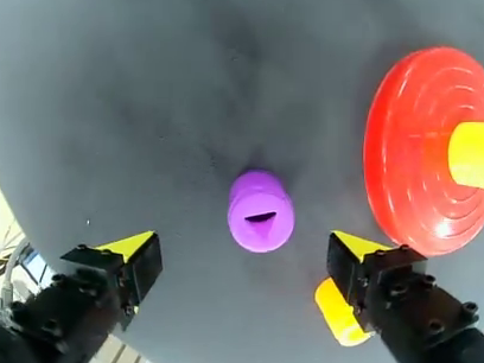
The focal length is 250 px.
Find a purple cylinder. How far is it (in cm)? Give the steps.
Position in the image: (261, 210)
Endpoints: (228, 211), (293, 211)
Span in the image = 293 - 228 = 65 px
Real span: about 2.9 cm
Distance from the camera = focal length * real span / span in the image = 250 * 2.9 / 65 = 11.2 cm
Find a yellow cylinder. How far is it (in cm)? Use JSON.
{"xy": [338, 311], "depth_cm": 13.0}
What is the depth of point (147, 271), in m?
0.09
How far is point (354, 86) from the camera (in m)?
0.16
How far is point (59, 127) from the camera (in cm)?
15.5
